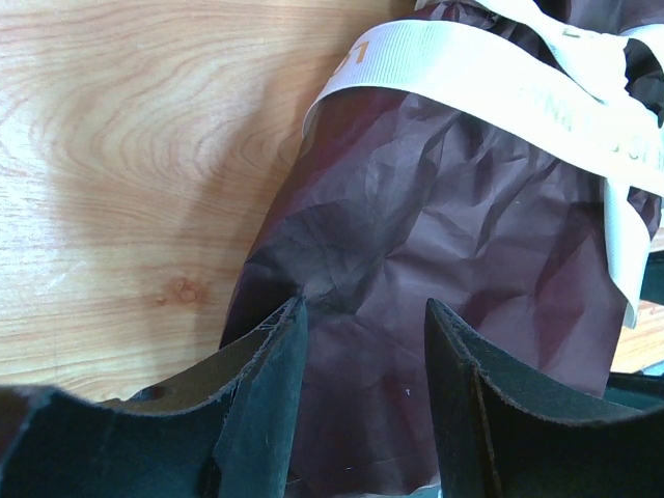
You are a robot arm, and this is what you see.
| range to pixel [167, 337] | 6.5 inches |
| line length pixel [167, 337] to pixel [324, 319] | 2.2 inches |
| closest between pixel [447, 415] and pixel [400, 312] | pixel [447, 415] |
